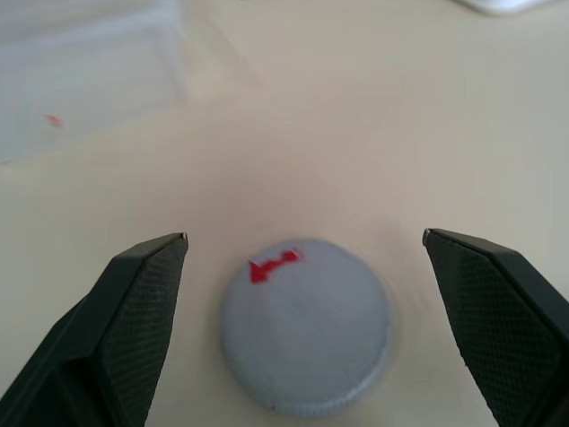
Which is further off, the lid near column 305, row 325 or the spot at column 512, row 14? I'd go with the spot at column 512, row 14.
